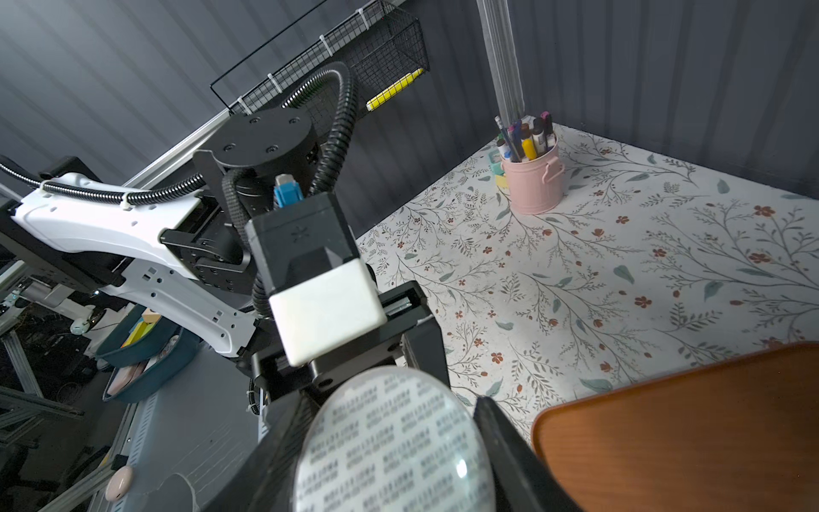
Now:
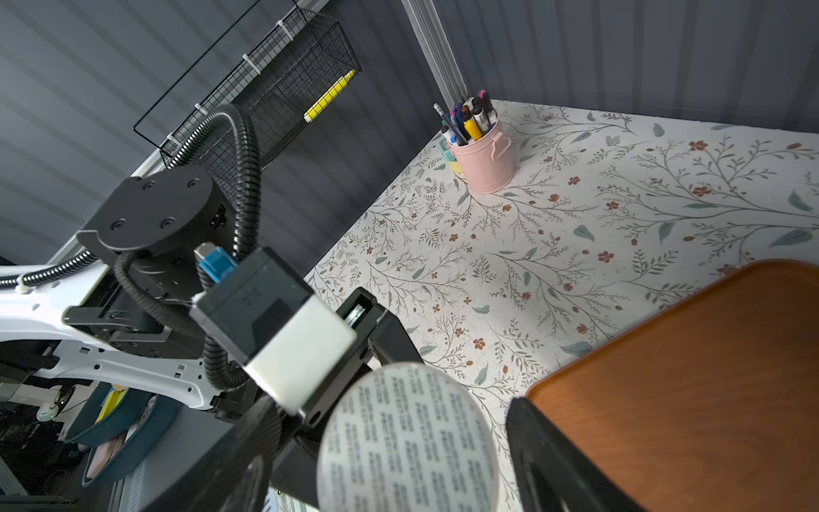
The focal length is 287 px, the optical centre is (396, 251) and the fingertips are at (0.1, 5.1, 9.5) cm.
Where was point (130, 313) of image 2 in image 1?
[217, 243]
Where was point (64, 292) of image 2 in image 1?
[159, 216]
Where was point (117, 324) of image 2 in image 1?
[207, 250]
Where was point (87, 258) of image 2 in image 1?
[187, 187]
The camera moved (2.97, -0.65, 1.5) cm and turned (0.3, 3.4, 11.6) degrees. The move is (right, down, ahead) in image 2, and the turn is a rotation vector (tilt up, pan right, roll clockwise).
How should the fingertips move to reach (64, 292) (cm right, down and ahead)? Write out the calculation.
Same point in image 1: (159, 216)
Lens distortion: small
With the camera's turn undone = (159, 216) rotated by (-0.3, -3.4, -11.6) degrees = (127, 268)
Disparity in x = 127 - 64 = 63 px
Pixels from centre = 127 - 396 = -269 px
Depth = (focal length * move right - pixels from centre * move ahead) / disparity = (287 * 2.97 - (-269) * 1.5) / 63 = (852.39 - (-403.5)) / 63 = 1255.89 / 63 = 19.9 cm
Right of the camera ≈ -23.1 cm
Down from the camera ≈ 2.7 cm
From the fingertips = (right, down, depth) - fingertips = (-23.1, 2.7, 19.9) - (0.1, 5.1, 9.5) = (-23.2, -2.4, 10.4) cm
Would the fingertips close on that exact spot? no
